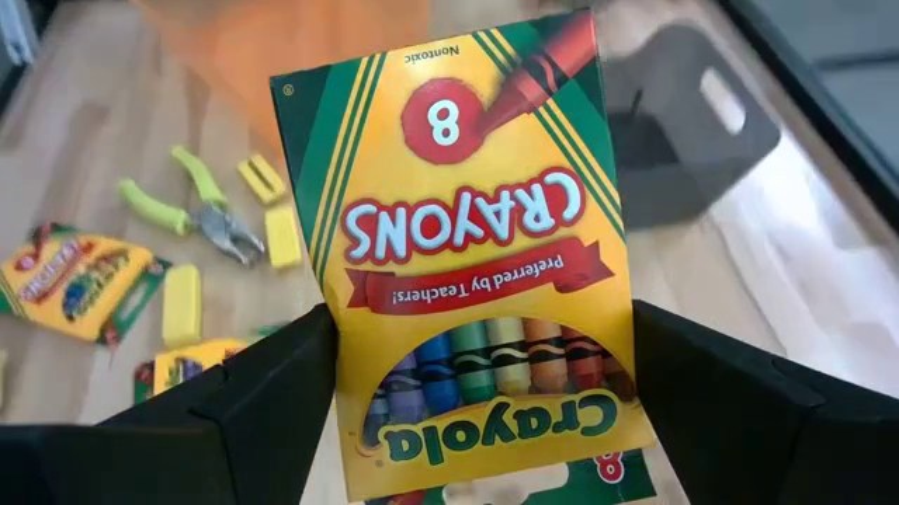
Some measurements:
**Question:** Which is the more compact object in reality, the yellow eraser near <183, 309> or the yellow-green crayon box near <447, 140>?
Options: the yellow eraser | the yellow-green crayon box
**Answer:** the yellow eraser

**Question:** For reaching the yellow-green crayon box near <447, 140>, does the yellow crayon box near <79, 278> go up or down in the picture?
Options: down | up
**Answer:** up

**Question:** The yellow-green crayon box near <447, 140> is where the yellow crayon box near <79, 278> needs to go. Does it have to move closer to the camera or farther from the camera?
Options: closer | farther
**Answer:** closer

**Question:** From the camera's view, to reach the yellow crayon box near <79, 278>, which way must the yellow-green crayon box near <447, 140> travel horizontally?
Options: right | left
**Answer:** left

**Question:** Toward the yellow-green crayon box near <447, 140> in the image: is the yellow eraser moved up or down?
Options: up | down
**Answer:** up

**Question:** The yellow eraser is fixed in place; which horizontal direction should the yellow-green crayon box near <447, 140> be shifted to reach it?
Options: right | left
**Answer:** left

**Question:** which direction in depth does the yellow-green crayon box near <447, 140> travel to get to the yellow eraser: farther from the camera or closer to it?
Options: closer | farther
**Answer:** farther

